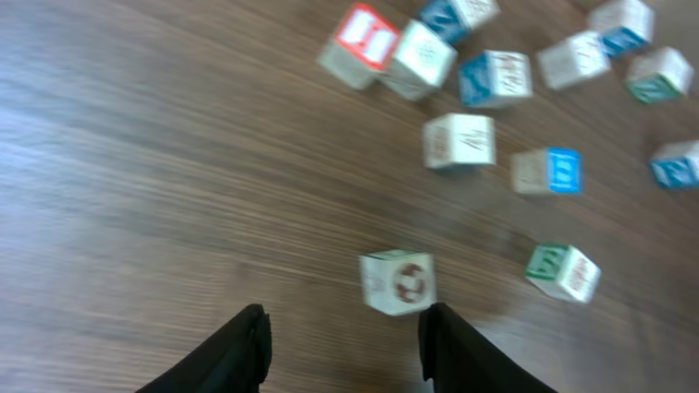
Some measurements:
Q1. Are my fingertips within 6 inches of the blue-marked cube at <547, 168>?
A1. Nope.

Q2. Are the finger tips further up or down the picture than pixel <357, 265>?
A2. Down.

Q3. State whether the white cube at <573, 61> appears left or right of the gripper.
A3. right

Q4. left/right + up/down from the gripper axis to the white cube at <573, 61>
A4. Right: 6.6 inches, then up: 1.9 inches.

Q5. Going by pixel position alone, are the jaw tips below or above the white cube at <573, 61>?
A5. Below.

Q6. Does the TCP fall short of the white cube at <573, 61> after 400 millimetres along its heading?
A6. Nope.

